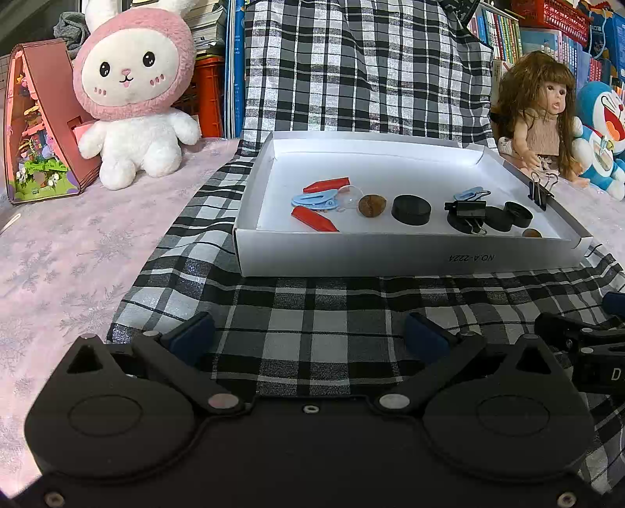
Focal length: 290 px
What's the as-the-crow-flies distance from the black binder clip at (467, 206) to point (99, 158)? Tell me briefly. That's roughly 48.0cm.
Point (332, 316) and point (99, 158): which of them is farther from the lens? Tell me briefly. Farther: point (99, 158)
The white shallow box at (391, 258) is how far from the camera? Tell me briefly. Its depth is about 17.5cm.
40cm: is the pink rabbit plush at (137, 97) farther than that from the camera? no
